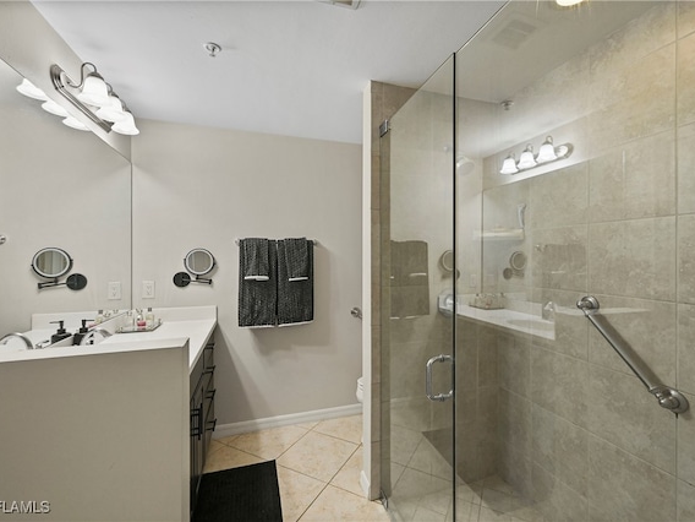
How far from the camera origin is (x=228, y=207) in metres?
2.54

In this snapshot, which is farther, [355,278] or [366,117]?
[355,278]

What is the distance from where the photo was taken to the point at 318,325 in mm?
2728

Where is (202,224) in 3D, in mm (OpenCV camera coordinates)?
(-1131, -284, 2491)

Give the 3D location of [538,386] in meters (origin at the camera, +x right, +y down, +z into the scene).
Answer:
(0.70, 0.46, 1.12)

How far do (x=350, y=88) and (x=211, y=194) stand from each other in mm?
1349

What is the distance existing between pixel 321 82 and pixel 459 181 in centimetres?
111

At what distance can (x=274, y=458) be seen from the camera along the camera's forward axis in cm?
220

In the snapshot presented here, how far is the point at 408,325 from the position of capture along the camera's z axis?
1609 millimetres

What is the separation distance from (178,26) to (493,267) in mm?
1695

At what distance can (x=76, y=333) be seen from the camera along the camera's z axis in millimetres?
1616

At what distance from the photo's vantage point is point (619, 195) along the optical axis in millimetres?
864

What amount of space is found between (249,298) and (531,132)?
6.97 feet

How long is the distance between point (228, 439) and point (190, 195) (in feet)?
6.25

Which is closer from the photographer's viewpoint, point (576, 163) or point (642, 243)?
point (642, 243)

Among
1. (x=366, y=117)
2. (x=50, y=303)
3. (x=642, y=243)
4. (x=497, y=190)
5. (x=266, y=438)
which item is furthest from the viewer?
(x=266, y=438)

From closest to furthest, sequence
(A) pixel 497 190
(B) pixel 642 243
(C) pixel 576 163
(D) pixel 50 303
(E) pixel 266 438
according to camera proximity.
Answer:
(B) pixel 642 243, (C) pixel 576 163, (A) pixel 497 190, (D) pixel 50 303, (E) pixel 266 438

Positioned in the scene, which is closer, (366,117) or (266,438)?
(366,117)

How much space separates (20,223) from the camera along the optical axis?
126 centimetres

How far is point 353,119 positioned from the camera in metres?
2.33

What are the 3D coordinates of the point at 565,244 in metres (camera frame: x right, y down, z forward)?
(0.70, -0.05, 0.98)

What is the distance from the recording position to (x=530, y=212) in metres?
1.06

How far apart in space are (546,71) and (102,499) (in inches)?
79.6
